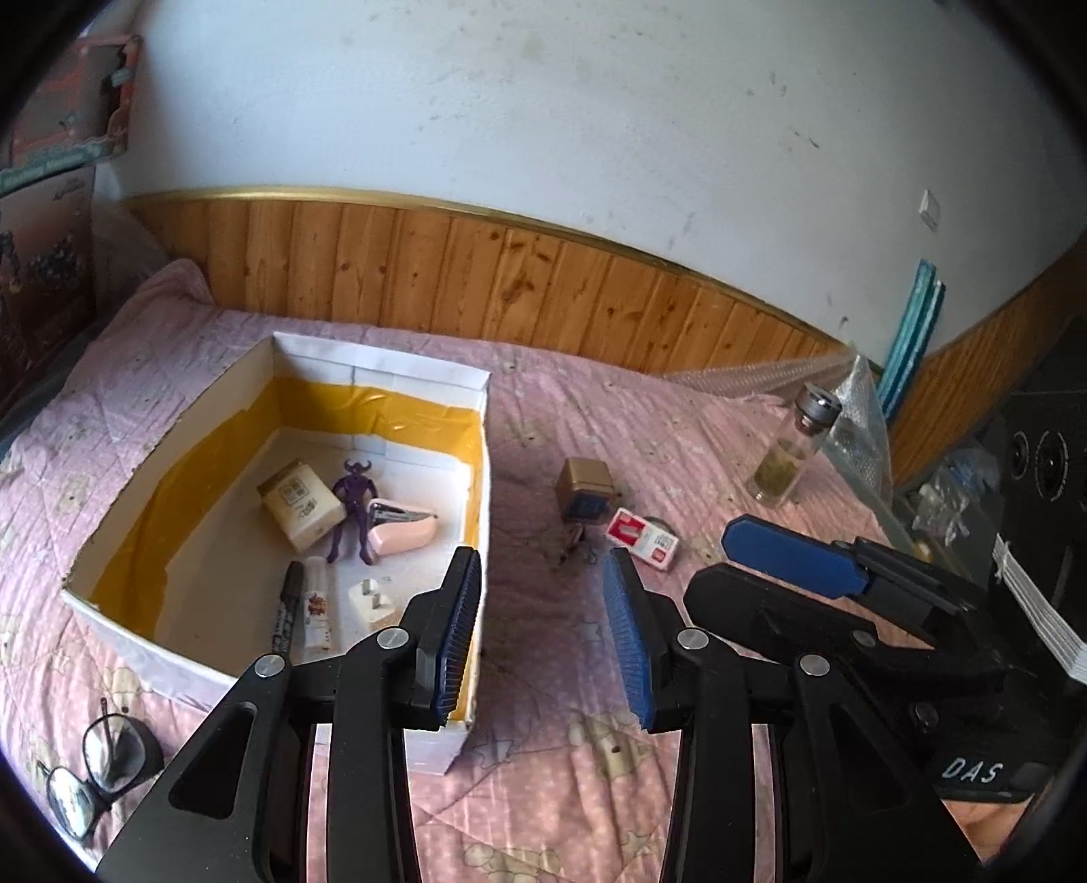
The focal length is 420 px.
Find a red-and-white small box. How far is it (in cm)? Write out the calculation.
Pixel: (642, 536)
Endpoints: (609, 522), (674, 554)
Apparent size = sqrt((674 - 609)^2 + (554 - 522)^2) = 72 px
True size: about 7.3 cm
Distance from the camera = focal length * true size / apparent size = 420 * 7.3 / 72 = 42.6 cm
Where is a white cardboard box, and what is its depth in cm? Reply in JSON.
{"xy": [380, 370], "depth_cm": 36.2}
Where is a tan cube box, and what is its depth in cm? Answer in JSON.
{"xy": [584, 485], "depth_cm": 40.6}
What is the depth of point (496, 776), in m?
0.208
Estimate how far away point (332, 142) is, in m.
0.466
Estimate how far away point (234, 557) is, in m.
0.268
